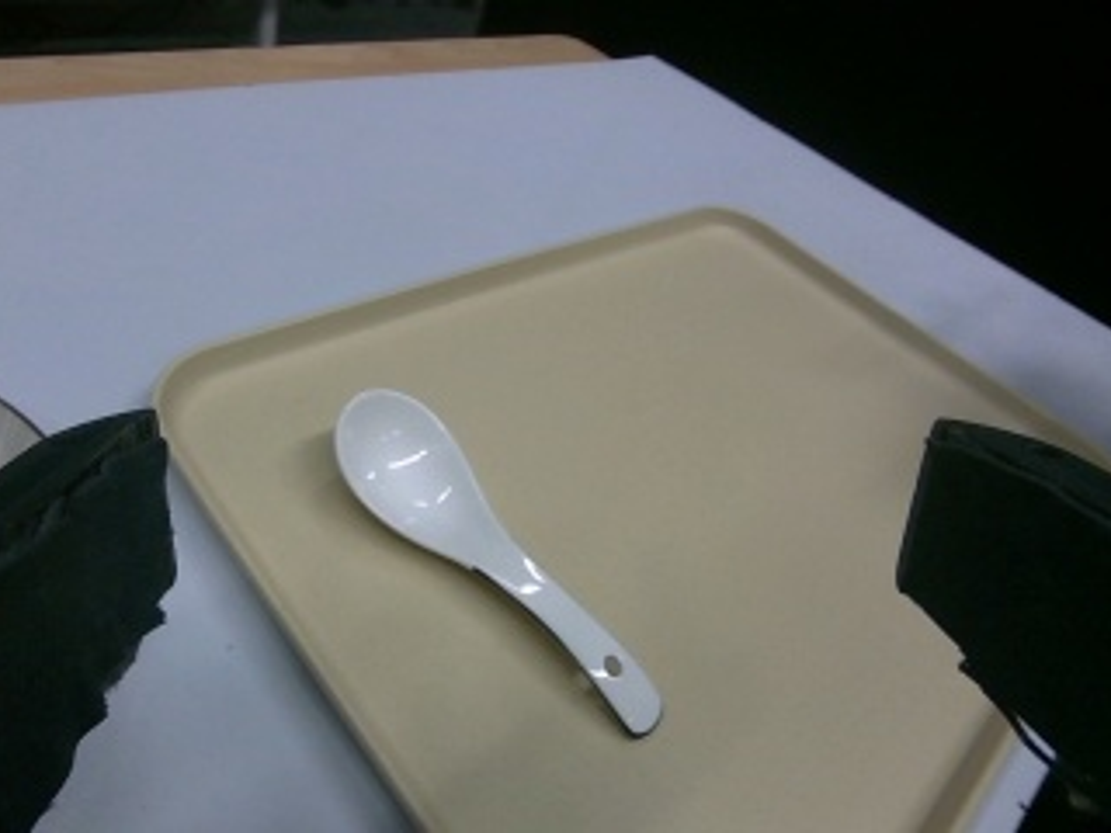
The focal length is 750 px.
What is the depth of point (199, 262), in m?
0.320
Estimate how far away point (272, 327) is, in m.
0.282
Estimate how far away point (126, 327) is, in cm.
28.2
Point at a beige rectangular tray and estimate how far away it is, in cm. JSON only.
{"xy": [689, 400], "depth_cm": 33.2}
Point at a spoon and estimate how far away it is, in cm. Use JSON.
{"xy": [401, 459], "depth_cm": 24.7}
